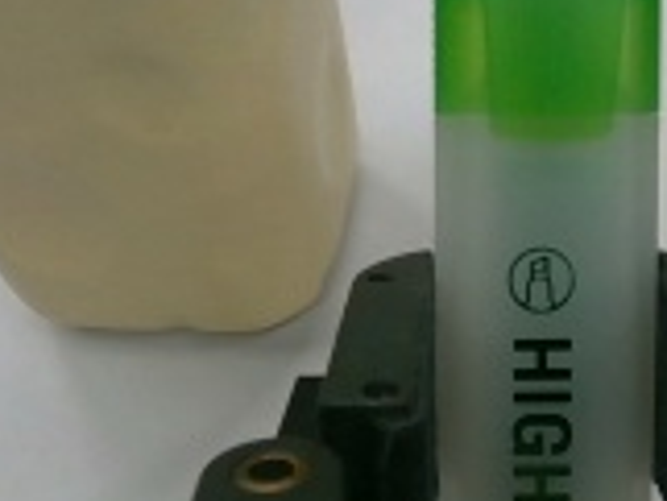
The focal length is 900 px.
- Please compare the highlighter at column 544, row 283 and the cup at column 101, row 60 and say which is nearer to the camera.
- the highlighter
- distance the highlighter at column 544, row 283 and the cup at column 101, row 60
- 4.2 inches
- Camera distance of the spot at column 39, row 221?
- 8.0 inches
